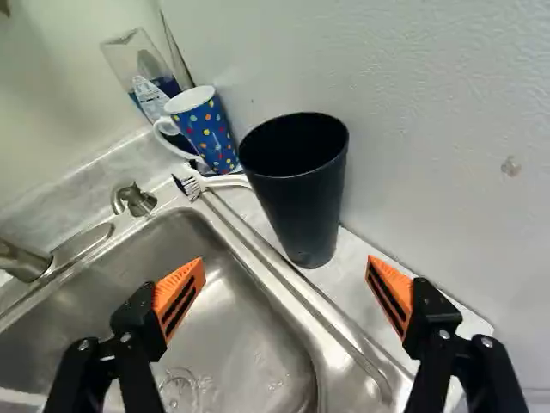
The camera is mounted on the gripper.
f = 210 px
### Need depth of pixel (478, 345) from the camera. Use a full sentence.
Measured from the camera, pixel (478, 345) is 9.8 cm away.

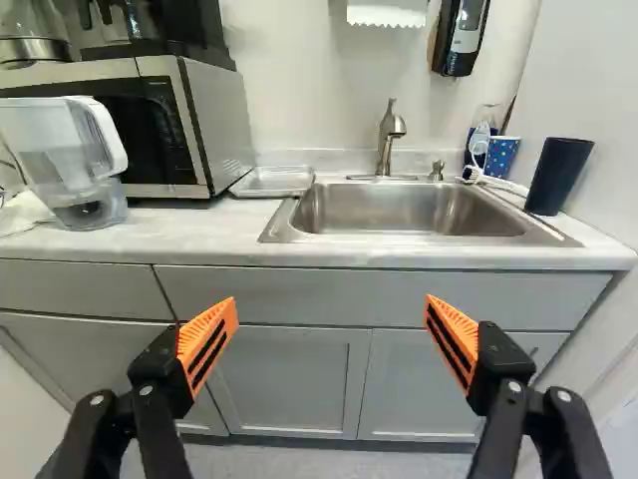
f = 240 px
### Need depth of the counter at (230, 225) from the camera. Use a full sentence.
Measured from the camera, the counter at (230, 225) is 54.2 cm away.

